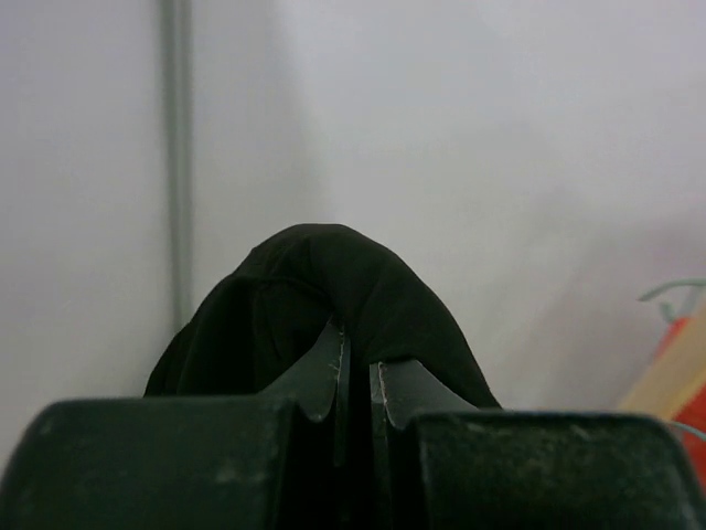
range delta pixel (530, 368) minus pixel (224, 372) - 625 mm
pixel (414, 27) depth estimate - 519 mm
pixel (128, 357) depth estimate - 677 mm
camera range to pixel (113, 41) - 451 mm
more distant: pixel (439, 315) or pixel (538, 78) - Pixel (538, 78)
